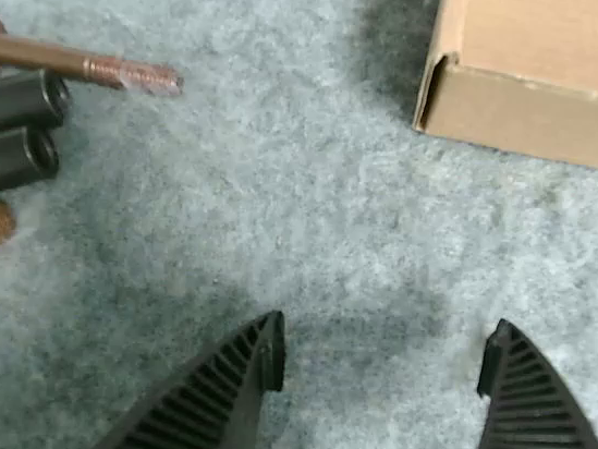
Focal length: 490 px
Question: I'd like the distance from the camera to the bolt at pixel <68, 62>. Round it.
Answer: About 16 cm.

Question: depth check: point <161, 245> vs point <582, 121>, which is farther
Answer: Point <161, 245>.

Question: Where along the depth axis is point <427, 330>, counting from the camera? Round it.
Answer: About 13 cm.

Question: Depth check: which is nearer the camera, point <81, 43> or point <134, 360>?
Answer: Point <134, 360>.

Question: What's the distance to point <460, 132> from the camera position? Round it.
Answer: About 14 cm.

